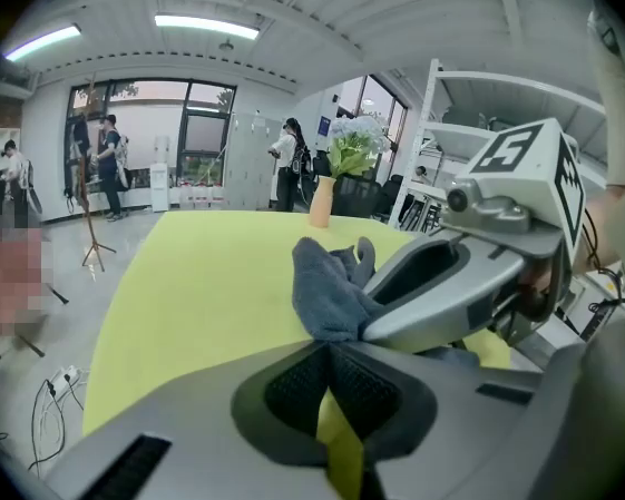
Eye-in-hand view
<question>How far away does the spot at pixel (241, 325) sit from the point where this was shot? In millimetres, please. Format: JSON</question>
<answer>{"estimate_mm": 134}</answer>
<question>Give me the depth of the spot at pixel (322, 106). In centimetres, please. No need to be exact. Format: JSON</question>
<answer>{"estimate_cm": 342}</answer>
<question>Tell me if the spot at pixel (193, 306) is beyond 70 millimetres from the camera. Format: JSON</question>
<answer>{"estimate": true}</answer>
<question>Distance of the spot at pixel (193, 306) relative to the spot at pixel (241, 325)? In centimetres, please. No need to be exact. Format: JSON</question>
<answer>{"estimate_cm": 5}</answer>
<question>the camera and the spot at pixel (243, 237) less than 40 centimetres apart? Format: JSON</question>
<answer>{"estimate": true}</answer>
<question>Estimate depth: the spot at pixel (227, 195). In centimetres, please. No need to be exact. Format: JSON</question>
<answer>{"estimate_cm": 301}</answer>
